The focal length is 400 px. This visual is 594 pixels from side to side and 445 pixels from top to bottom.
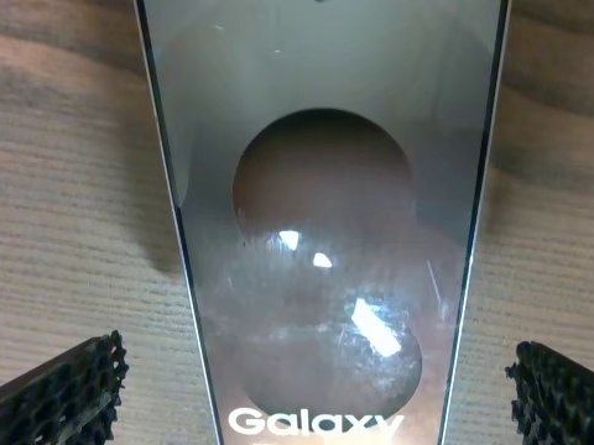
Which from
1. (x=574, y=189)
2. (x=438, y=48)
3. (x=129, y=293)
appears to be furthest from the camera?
(x=129, y=293)

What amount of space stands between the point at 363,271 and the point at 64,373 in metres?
0.070

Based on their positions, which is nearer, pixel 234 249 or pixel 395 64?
pixel 395 64

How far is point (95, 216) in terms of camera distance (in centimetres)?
11.7

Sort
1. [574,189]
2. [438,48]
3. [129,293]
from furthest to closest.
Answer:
[129,293] > [574,189] > [438,48]

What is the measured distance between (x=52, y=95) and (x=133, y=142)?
0.071 ft

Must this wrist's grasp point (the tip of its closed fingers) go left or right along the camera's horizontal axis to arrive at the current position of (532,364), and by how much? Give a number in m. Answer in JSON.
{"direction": "right", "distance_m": 0.046}

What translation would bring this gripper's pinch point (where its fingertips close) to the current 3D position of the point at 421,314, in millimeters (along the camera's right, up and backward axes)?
(29, 8, -16)

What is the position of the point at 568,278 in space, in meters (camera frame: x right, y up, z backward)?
(0.082, -0.017, -0.115)

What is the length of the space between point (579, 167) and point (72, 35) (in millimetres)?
131

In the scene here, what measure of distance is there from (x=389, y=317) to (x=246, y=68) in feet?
0.245

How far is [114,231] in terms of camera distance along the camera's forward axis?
0.388 ft

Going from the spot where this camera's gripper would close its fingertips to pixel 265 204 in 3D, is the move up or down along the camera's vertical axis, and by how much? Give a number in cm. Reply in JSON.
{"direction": "up", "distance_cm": 3.8}

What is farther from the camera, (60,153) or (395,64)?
(60,153)

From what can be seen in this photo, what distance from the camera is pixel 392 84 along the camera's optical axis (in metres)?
0.086

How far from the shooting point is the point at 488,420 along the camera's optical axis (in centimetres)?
14.0

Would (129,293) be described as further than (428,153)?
Yes

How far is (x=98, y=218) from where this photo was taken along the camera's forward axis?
0.383 feet

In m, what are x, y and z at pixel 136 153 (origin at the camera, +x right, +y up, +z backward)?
(-0.042, 0.018, -0.108)

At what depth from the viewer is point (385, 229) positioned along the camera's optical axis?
0.101 m

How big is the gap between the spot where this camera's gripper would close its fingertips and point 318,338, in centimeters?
2.3

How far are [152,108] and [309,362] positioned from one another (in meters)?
0.084

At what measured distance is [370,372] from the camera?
121 mm

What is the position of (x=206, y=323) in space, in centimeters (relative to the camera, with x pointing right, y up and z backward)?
(-2.6, -2.9, -11.9)

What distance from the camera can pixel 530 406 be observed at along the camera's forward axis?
0.284 feet

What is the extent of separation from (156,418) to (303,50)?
13.5 centimetres

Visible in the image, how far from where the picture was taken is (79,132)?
10.7 centimetres
